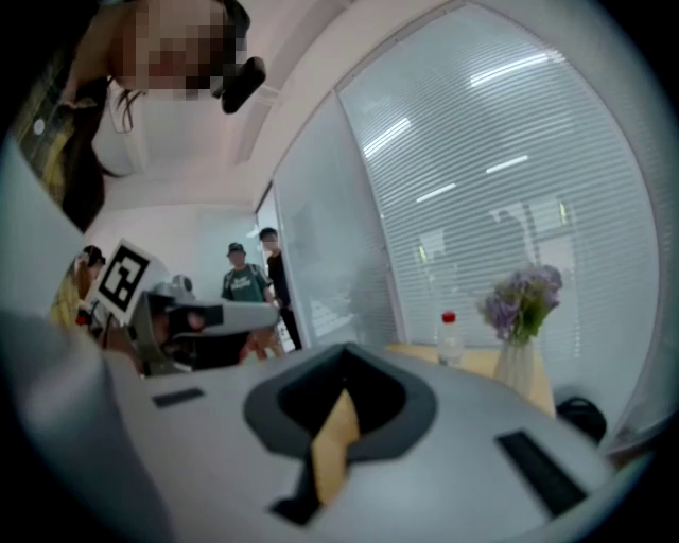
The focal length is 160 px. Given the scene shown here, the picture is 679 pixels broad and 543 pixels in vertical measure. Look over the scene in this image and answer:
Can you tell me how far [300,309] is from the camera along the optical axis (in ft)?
4.59

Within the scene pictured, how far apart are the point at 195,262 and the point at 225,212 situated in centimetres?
83.0

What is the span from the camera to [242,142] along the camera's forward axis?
1.92 m

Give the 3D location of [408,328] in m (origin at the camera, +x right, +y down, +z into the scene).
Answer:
(0.298, 0.263, 0.650)

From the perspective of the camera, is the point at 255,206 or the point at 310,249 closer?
the point at 310,249

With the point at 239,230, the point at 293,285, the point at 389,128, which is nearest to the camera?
the point at 389,128

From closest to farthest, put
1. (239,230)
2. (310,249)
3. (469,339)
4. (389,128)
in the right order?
(469,339) < (389,128) < (310,249) < (239,230)

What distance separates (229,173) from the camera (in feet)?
7.14

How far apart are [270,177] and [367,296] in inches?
67.64

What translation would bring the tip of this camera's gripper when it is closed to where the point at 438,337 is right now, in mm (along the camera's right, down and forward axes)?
(236, 110, 220)

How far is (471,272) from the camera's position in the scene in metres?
0.45

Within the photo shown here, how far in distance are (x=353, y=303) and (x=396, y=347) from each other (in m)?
0.33

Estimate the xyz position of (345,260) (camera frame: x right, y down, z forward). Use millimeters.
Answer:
(23, -47, 900)

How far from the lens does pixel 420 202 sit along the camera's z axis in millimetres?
555

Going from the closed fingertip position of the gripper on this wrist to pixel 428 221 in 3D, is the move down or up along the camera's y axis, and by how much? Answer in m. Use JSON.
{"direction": "up", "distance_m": 0.232}

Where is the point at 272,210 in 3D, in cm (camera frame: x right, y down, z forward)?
(-82.3, -69.3, 176.3)

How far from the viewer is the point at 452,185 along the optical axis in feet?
1.50

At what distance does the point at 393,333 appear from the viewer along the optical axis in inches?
28.30

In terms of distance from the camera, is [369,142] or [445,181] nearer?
[445,181]

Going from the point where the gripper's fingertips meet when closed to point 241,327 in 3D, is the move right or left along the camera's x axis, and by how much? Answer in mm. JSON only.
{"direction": "left", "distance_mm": 81}

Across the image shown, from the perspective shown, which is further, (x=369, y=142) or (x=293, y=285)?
(x=293, y=285)

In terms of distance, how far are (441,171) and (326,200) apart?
0.67 metres

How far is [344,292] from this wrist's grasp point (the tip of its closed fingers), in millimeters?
841

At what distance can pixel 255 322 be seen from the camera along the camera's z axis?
0.430 feet

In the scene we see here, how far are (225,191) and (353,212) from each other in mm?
2519

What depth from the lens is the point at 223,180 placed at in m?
2.11

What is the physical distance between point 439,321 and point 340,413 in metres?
0.47
